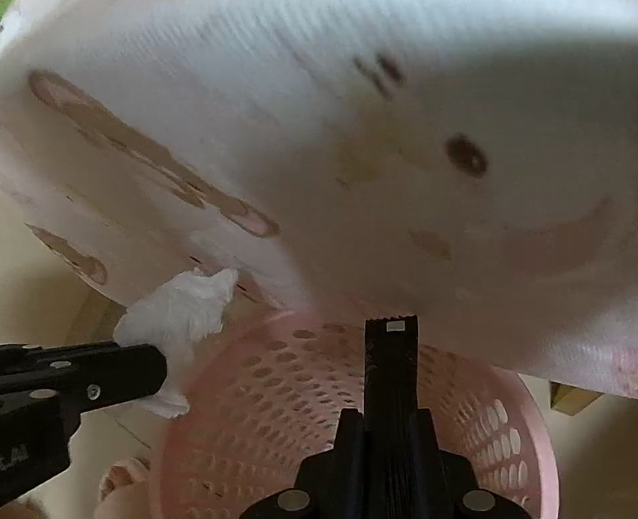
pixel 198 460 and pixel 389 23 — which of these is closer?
pixel 389 23

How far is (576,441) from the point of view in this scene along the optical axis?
0.328 meters

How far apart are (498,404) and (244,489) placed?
21.9 cm

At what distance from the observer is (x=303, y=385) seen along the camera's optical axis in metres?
0.327

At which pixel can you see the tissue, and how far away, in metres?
(180, 313), 0.156 metres

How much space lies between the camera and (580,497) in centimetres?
29.7

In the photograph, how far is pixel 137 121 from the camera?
8.4 cm

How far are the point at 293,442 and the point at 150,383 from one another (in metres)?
0.269

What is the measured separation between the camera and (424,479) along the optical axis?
3.05 inches

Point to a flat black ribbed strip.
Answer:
(391, 373)

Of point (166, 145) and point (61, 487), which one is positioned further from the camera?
point (61, 487)

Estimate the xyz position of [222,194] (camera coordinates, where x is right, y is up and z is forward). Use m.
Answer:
(-0.025, 0.017, 0.102)

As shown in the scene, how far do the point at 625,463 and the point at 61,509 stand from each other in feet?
2.467

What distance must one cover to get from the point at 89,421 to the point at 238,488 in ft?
1.182

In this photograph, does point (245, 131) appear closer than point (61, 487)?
Yes

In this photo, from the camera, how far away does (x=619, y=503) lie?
0.908 ft

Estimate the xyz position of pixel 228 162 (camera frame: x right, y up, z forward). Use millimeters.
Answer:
(-20, 21, 85)

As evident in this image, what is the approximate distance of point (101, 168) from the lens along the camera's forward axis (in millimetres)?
125

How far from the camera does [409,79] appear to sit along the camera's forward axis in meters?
0.045
